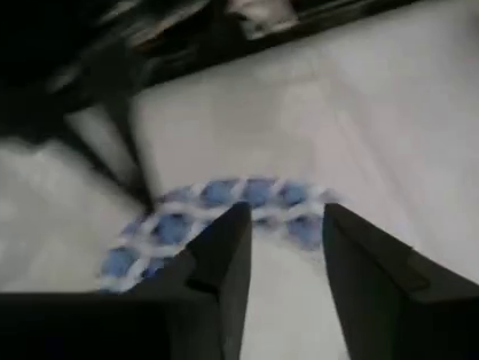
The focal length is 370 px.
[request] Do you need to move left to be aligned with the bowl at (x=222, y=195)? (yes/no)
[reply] yes
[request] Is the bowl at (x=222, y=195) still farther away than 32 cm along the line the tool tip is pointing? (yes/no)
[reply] no
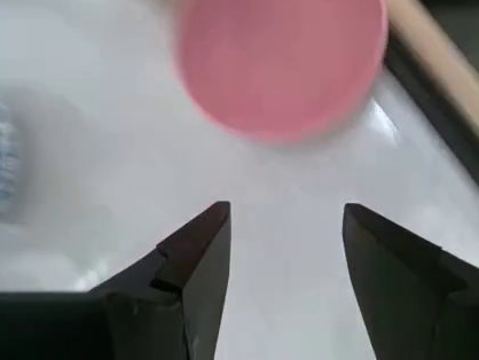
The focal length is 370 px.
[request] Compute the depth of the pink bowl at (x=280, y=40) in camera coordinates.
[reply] About 32.3 cm from the camera.
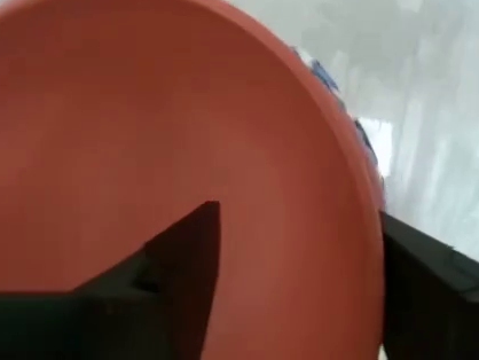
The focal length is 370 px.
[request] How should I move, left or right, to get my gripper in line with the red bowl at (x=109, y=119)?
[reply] The red bowl at (x=109, y=119)? left.
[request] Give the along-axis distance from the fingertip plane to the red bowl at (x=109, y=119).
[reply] 1.8 cm in the pointing direction.
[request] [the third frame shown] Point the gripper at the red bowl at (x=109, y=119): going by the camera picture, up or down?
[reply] Up, in the camera frame.
